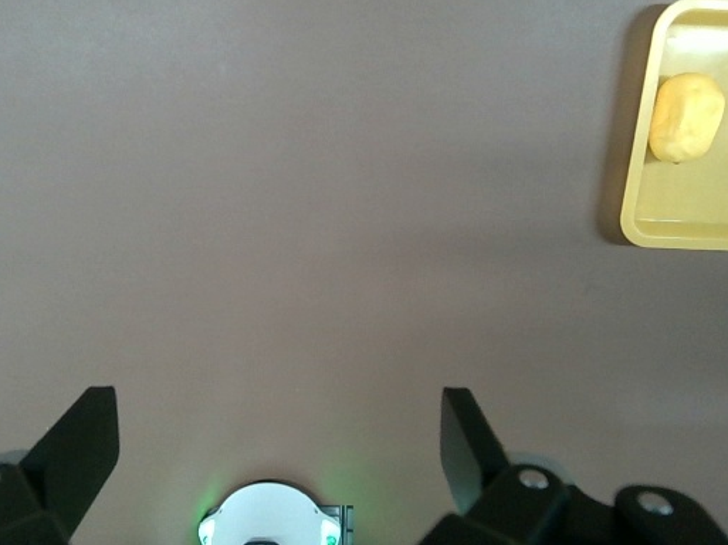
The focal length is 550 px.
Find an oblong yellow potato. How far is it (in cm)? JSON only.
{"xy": [687, 114], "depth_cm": 55.0}
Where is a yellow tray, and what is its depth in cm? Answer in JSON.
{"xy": [703, 203], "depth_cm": 61.5}
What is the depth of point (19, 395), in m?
0.692
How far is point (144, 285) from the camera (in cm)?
65.3
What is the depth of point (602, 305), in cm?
64.4
